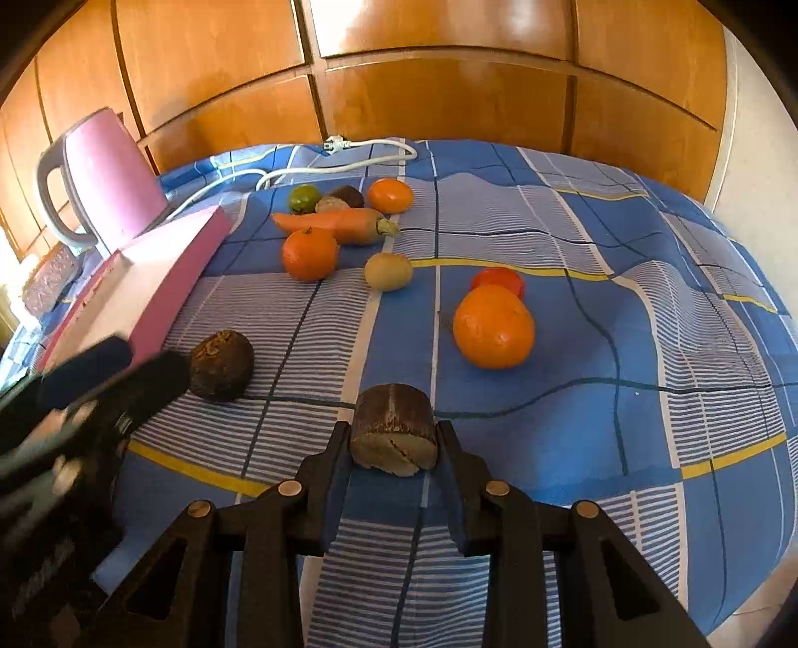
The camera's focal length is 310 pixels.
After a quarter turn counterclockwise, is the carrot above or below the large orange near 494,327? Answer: below
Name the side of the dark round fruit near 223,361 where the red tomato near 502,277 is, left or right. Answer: right
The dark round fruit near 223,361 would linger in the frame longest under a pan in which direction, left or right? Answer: left
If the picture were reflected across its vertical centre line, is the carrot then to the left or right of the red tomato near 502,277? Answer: right
